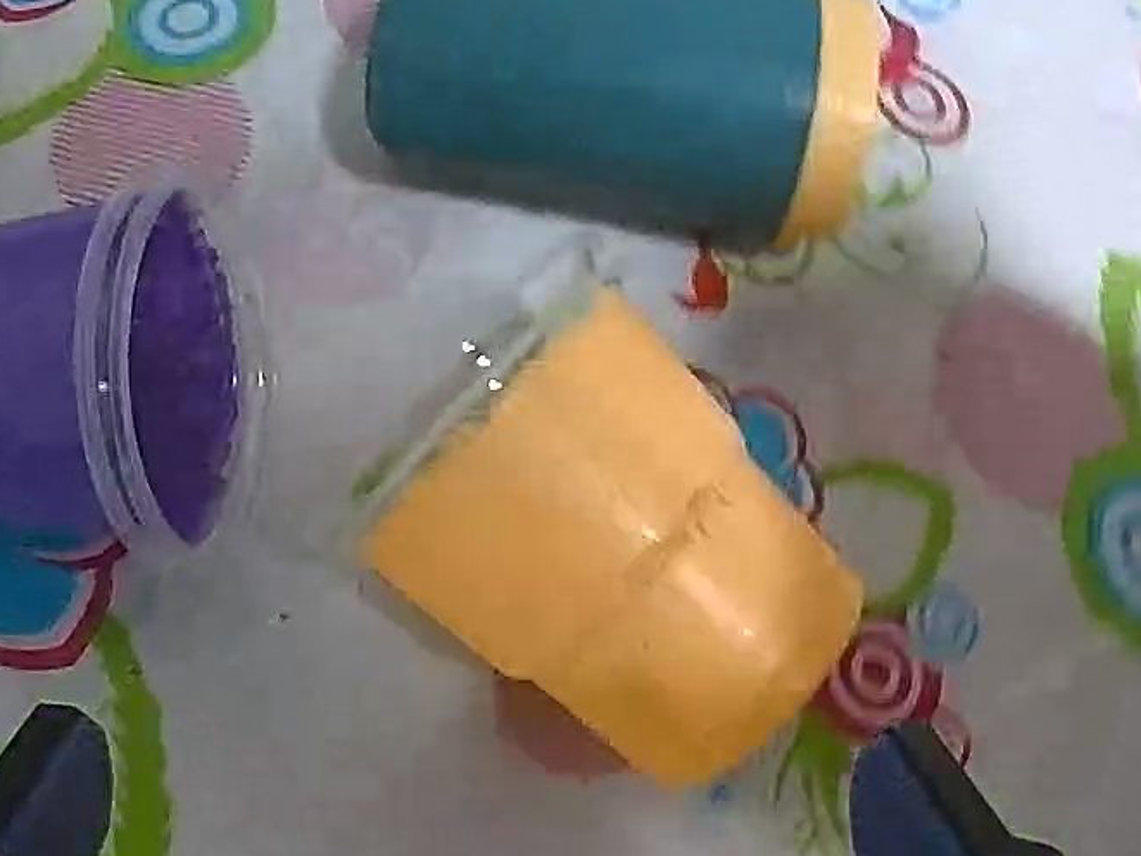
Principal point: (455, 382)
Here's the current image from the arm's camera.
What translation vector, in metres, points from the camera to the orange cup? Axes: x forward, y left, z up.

(0.162, -0.022, -0.019)

